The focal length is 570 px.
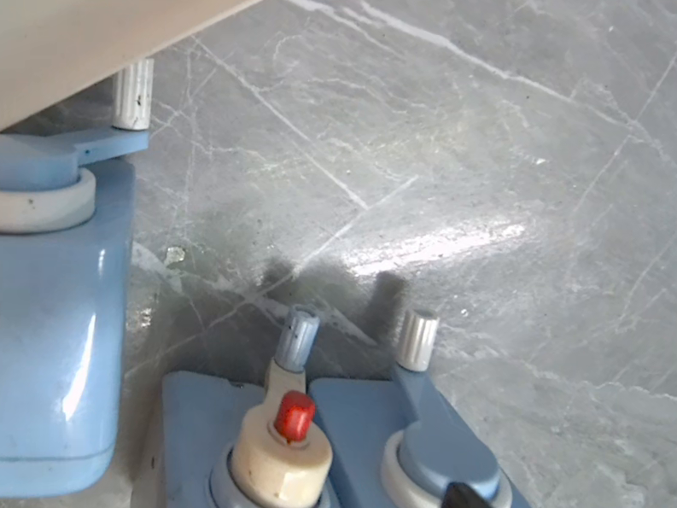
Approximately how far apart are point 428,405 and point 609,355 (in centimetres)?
10.3

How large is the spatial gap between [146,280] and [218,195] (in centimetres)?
3.9

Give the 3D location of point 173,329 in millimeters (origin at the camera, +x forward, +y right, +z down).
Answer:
(207, -62, 26)

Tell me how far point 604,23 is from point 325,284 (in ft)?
0.416

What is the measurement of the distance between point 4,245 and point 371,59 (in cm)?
13.2

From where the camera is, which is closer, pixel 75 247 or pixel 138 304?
pixel 75 247

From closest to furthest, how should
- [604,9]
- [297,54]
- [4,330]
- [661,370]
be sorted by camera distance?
[4,330] < [297,54] < [604,9] < [661,370]

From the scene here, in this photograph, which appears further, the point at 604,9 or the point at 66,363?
the point at 604,9

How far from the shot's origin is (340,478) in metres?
0.189

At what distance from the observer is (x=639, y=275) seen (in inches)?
10.23

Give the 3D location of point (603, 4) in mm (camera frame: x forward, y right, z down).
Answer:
(213, 86, -80)

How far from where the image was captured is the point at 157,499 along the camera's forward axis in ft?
0.561

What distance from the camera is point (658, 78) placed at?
0.230 meters

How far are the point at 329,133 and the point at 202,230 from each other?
54mm

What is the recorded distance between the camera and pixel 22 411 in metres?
0.117

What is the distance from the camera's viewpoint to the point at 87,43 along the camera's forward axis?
15.8 centimetres

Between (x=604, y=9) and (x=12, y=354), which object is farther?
(x=604, y=9)

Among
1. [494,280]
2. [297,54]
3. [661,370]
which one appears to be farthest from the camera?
[661,370]

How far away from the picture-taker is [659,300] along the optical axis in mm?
267

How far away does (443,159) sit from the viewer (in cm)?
21.6

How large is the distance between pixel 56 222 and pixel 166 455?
0.281ft

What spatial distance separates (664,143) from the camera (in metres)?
0.240

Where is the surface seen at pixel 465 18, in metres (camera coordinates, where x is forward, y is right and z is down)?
(0.199, 0.040, -0.074)
